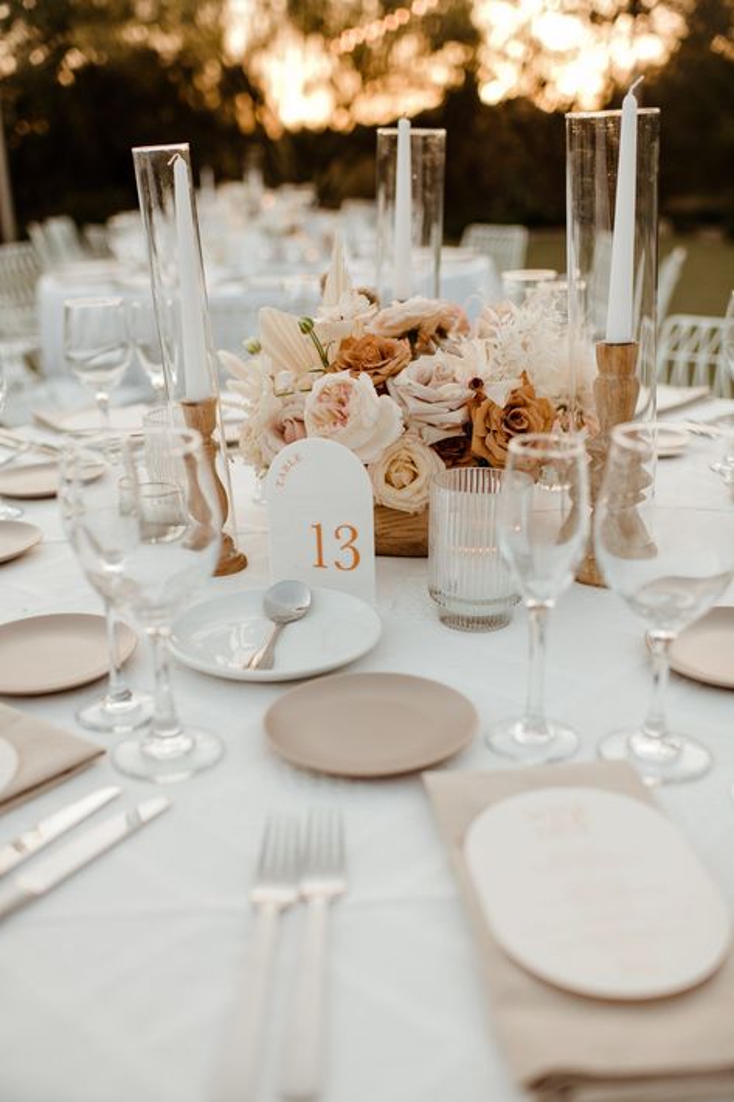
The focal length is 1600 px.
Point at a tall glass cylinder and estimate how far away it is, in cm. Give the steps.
Pixel: (595, 281)
Opposite edges: (599, 584), (613, 114)
Span in the image = sqrt((613 - 599)^2 + (584 - 114)^2) = 470 px
Actual span: about 36.1 cm
Depth = focal length * actual span / span in the image = 1600 * 36.1 / 470 = 122.9 cm
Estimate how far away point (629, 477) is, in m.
0.977
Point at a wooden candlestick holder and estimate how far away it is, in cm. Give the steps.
Pixel: (610, 413)
Opposite edges: (588, 584), (619, 345)
Span in the image = sqrt((619 - 588)^2 + (584 - 345)^2) = 241 px
Actual span: about 18.4 cm
Depth = focal length * actual span / span in the image = 1600 * 18.4 / 241 = 122.2 cm
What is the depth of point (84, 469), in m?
0.981
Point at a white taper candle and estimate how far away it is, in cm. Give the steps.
Pixel: (623, 230)
Opposite edges: (619, 342), (635, 81)
Span in the image = sqrt((635 - 619)^2 + (342 - 81)^2) = 261 px
Actual span: about 19.4 cm
Depth = focal length * actual span / span in the image = 1600 * 19.4 / 261 = 118.9 cm
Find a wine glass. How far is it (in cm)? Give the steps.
Pixel: (152, 568)
Opposite edges: (146, 426), (168, 779)
Span in the image = sqrt((168 - 146)^2 + (779 - 426)^2) = 354 px
Actual span: about 22.2 cm
Depth = focal length * actual span / span in the image = 1600 * 22.2 / 354 = 100.3 cm
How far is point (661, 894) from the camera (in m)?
0.870
